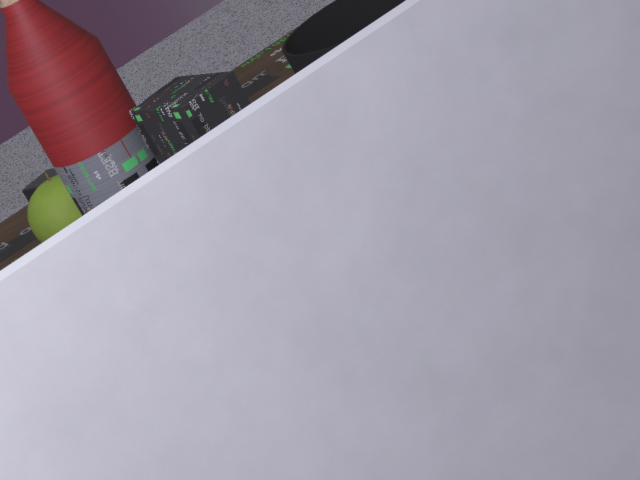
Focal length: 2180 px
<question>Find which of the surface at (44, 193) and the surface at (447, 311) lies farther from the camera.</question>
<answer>surface at (44, 193)</answer>
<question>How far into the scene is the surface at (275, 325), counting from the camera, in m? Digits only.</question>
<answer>1.47</answer>
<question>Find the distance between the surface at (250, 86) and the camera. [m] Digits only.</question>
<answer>2.41</answer>
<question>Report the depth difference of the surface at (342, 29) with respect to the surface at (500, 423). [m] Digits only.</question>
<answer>0.62</answer>
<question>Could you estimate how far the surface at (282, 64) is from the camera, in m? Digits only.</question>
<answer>2.43</answer>
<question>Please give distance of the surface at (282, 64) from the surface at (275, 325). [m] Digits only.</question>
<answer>1.00</answer>
